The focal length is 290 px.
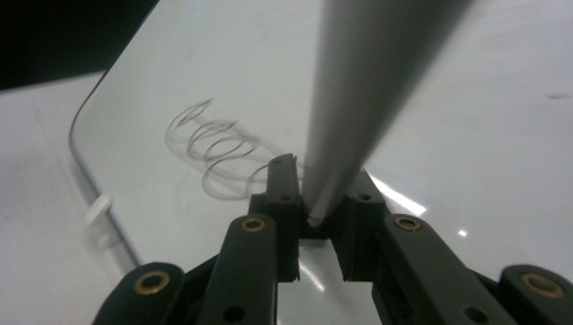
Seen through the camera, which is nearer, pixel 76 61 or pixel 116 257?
pixel 116 257

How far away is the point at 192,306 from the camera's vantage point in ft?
0.20

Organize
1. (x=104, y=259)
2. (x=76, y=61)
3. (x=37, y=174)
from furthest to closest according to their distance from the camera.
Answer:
(x=76, y=61) > (x=37, y=174) > (x=104, y=259)

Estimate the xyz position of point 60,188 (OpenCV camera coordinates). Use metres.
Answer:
(-0.189, 0.022, 0.243)

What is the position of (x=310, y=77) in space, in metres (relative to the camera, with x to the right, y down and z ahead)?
(0.012, -0.042, 0.148)

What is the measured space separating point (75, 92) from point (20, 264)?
263mm

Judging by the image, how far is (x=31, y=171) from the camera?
0.847ft

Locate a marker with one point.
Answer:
(365,88)

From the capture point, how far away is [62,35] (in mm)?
402

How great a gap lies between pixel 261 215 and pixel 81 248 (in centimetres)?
19.0

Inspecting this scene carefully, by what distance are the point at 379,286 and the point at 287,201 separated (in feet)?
0.10

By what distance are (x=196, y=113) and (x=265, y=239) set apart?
0.434 feet

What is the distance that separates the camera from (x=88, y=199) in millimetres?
236

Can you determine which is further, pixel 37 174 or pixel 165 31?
pixel 37 174

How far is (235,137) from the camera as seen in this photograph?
0.16m

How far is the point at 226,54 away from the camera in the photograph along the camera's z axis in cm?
18.5

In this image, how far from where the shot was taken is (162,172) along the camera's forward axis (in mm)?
175

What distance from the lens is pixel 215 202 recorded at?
0.15 m
